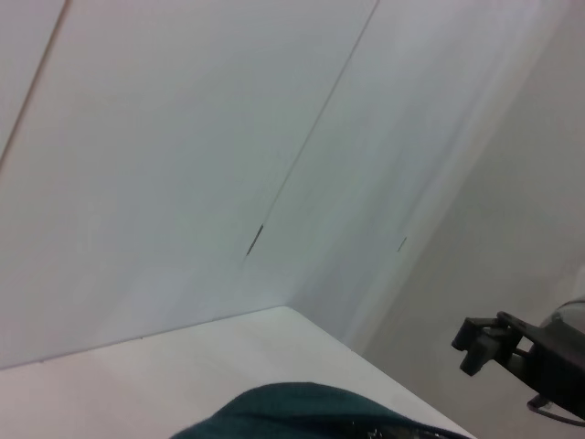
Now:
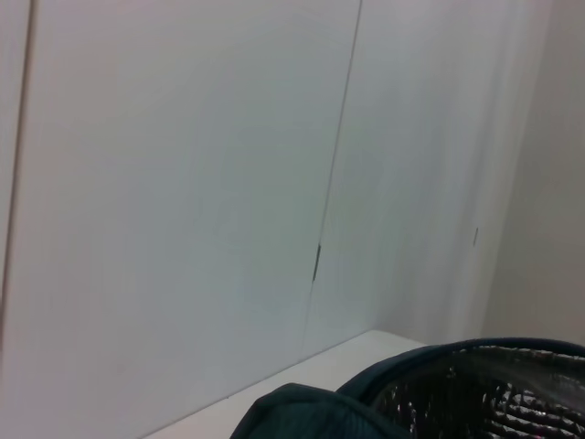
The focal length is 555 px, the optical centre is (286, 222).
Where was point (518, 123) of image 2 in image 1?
[473, 154]
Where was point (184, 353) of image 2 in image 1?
[115, 294]
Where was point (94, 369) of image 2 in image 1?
[36, 292]
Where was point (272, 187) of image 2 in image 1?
[237, 171]
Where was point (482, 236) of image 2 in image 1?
[406, 245]
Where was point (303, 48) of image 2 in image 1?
[303, 56]
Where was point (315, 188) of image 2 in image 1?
[274, 178]
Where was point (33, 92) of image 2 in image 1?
[57, 53]
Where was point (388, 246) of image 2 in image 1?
[321, 239]
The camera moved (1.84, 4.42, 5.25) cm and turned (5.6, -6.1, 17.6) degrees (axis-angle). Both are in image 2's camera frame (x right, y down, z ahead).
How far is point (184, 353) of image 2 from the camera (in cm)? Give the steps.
In image 1: (115, 294)
Lens distortion: small
Corrected for the turn = (115, 294) rotated by (-5.6, 6.1, -17.6) degrees = (212, 386)
Parallax in y = 386 - 353 = 33 px
Pixels from centre = 386 - 222 = 164 px
Depth = (focal length × move down - pixels from centre × move ahead) / parallax = (555 × 4.42 - 164 × 5.25) / 33 = (2453.1 - 861) / 33 = 1592.1 / 33 = 48.2 cm
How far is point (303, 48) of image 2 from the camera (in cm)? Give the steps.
In image 1: (303, 56)
Lens distortion: small
Corrected for the turn = (303, 56) rotated by (-5.6, 6.1, -17.6) degrees = (318, 106)
Parallax in y = 106 - 48 = 58 px
Pixels from centre = 106 - 222 = -116 px
Depth = (focal length × move down - pixels from centre × move ahead) / parallax = (555 × 4.42 - (-116) × 5.25) / 58 = (2453.1 - (-609)) / 58 = 3062.1 / 58 = 52.8 cm
